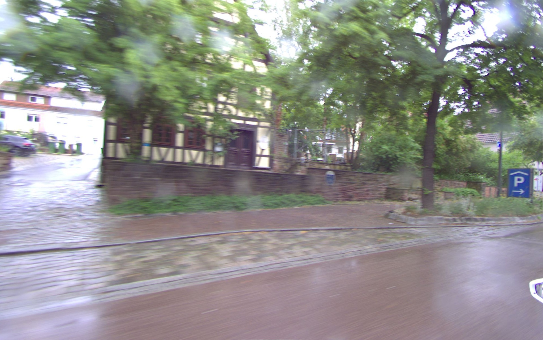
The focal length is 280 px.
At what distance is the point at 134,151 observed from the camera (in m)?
9.40

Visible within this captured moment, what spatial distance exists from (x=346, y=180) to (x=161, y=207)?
8526mm

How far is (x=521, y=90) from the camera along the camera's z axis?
9.72 m

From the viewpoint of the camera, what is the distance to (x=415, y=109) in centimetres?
1144

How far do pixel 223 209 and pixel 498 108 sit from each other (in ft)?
33.1

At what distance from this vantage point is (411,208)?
9.02 meters

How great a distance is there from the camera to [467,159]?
20.5 metres

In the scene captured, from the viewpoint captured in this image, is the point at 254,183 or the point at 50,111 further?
the point at 50,111

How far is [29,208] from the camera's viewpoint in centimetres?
795

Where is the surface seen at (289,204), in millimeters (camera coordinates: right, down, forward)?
(602, 1182, 10668)

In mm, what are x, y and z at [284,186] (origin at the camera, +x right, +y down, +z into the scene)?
(471, 588, 11759)

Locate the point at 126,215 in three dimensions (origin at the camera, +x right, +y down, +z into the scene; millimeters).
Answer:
(-4212, 1195, 7960)

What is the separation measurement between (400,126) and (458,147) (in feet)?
26.4

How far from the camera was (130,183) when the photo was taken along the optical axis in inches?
352

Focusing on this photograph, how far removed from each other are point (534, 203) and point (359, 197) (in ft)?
22.3

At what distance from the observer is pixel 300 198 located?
443 inches

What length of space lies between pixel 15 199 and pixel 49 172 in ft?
19.0

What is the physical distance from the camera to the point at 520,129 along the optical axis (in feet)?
45.5

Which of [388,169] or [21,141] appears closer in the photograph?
[388,169]

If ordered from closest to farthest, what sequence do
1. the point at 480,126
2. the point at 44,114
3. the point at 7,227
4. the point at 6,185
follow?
the point at 7,227, the point at 6,185, the point at 480,126, the point at 44,114

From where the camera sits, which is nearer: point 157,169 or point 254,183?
point 157,169

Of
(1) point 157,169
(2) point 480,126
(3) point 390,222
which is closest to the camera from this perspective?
(3) point 390,222

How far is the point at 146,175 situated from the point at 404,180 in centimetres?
1325
